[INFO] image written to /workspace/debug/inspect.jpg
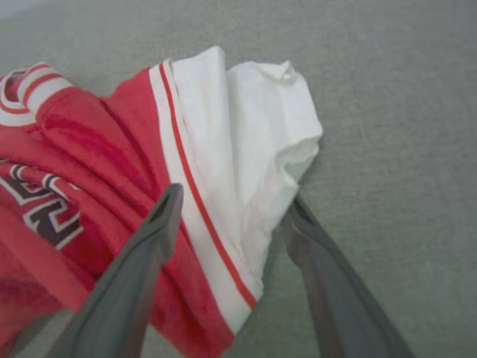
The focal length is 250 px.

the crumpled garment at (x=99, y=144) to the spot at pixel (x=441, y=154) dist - 7.4 inches
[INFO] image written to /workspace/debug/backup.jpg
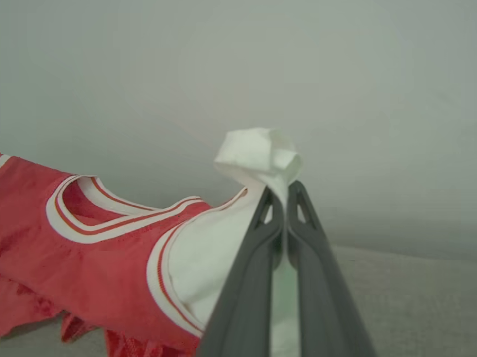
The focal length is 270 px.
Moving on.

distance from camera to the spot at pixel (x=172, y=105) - 13.1 inches
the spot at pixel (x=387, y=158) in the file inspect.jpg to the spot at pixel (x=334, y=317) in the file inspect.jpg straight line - 4.0 inches
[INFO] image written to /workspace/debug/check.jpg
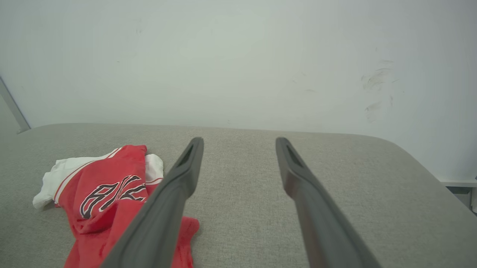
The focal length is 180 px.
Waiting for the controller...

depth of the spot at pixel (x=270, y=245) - 8.7 inches
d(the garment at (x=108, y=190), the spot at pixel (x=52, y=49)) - 28.6 inches
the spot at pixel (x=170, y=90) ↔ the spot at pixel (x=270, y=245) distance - 22.6 inches
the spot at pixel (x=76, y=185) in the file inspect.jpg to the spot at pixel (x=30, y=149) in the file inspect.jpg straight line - 1.5 inches
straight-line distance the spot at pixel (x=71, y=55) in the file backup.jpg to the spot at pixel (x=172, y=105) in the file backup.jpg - 4.7 inches
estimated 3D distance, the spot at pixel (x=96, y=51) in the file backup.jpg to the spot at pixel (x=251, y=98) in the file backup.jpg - 6.9 inches
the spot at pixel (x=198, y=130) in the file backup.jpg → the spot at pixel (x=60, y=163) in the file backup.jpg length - 9.9 inches
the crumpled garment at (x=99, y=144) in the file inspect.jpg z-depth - 5.3 inches
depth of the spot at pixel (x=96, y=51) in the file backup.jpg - 12.2 inches
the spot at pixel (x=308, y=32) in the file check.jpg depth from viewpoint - 19.9 inches
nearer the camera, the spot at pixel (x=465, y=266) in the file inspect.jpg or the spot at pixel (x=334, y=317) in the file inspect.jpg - the spot at pixel (x=334, y=317) in the file inspect.jpg
